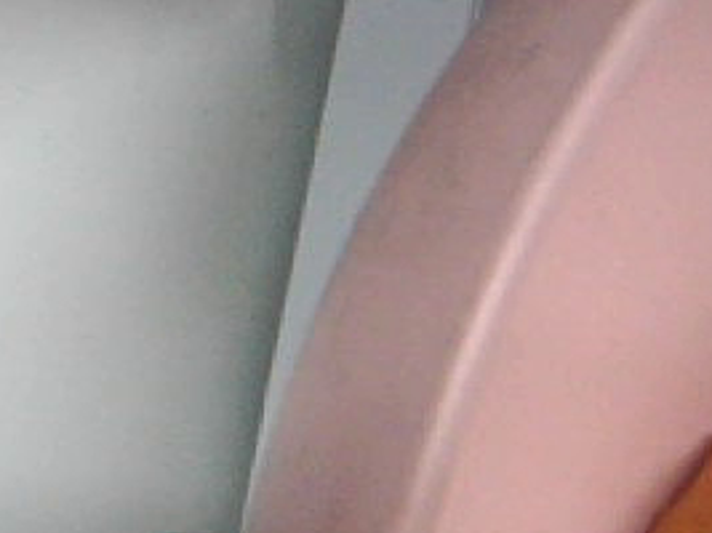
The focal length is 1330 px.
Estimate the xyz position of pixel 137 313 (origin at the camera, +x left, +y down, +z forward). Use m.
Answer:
(0.034, 0.007, 0.203)

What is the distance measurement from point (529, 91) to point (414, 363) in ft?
0.071

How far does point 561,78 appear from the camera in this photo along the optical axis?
95 mm

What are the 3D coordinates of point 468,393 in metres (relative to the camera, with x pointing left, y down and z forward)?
(-0.007, 0.008, 0.089)

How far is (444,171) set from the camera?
0.330 ft

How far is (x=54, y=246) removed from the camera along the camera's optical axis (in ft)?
0.637

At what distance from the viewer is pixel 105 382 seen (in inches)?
7.85

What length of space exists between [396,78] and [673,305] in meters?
0.054

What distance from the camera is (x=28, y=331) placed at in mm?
191

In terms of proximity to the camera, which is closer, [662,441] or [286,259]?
[662,441]

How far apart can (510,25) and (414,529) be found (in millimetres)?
42

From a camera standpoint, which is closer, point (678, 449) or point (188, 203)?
point (678, 449)

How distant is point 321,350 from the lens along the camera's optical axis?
0.343ft

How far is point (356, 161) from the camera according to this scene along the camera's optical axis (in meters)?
0.196

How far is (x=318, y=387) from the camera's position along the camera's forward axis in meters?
0.102

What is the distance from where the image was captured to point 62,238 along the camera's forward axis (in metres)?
0.195

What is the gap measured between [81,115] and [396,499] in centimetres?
12.3

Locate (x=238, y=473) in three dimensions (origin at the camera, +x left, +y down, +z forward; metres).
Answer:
(0.019, 0.034, 0.216)
